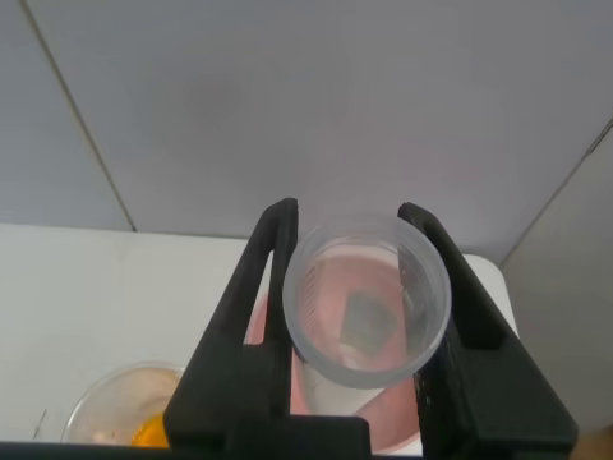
From the lens, the surface at (446, 143) is about 32.5 centimeters away.
Between the surface at (496, 245) and the surface at (498, 124), the lens is nearest to the surface at (498, 124).
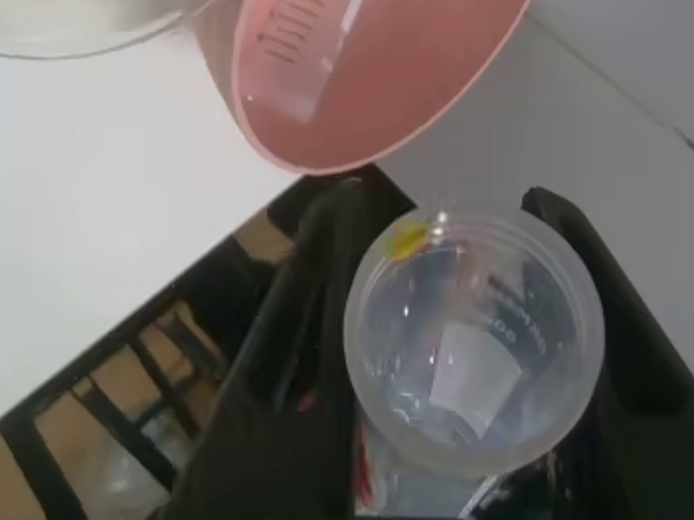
From the lens, the surface at (254, 467) is about 7.2 centimeters away.
Between the surface at (317, 428) and the surface at (206, 246), the lens is nearest to the surface at (317, 428).
